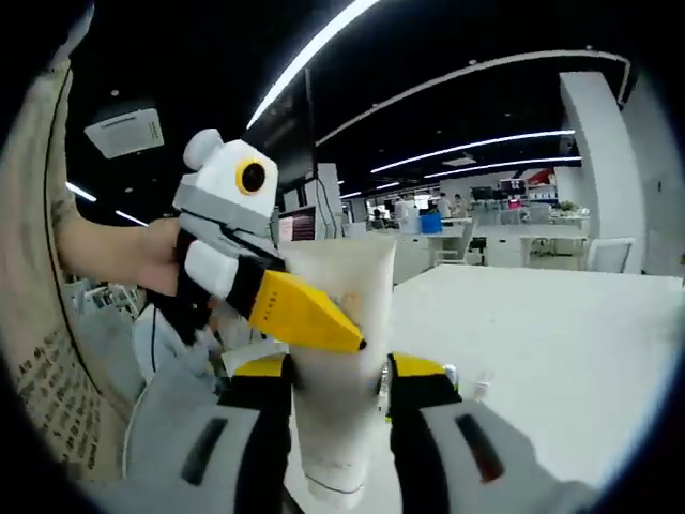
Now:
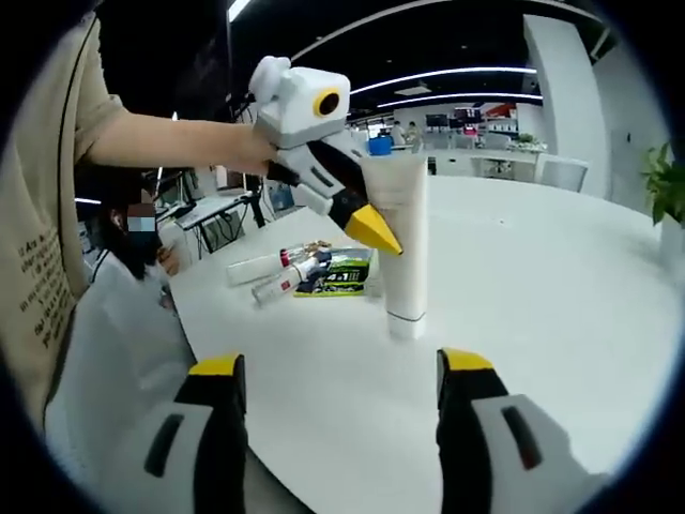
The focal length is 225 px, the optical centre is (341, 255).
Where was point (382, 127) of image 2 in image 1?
[429, 199]
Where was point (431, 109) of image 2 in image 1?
[476, 181]
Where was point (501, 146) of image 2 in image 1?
[544, 217]
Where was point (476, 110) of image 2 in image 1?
[520, 181]
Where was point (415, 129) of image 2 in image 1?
[460, 201]
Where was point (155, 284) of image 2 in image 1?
[203, 349]
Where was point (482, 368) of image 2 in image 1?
on the gripper
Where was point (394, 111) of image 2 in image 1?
[440, 182]
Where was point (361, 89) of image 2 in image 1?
[409, 159]
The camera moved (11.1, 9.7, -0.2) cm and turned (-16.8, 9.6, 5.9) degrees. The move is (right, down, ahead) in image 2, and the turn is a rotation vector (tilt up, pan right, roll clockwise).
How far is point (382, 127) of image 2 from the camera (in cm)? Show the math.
In image 1: (429, 199)
Lens distortion: too large to triangulate
Depth: about 508.3 cm
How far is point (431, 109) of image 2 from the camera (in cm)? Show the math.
In image 1: (476, 181)
Lens distortion: too large to triangulate
Depth: about 436.2 cm
